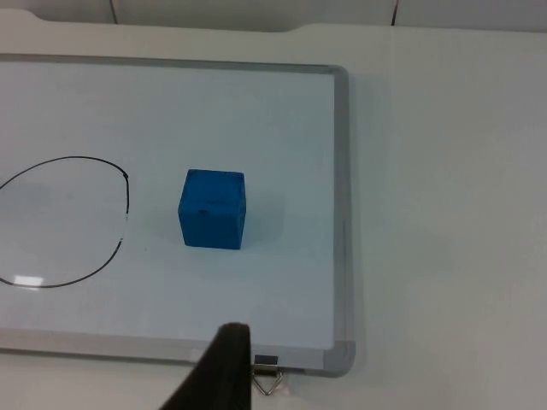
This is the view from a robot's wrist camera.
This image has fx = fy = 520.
[INFO] Distance (the blue cube located at (x=214, y=209), the small metal clip located at (x=267, y=376)) (centimetres): 13.7
[INFO] estimated width of the blue cube located at (x=214, y=209) (centimetres): 5.8
[INFO] the small metal clip located at (x=267, y=376) distance from viewpoint (centimetres): 39.2
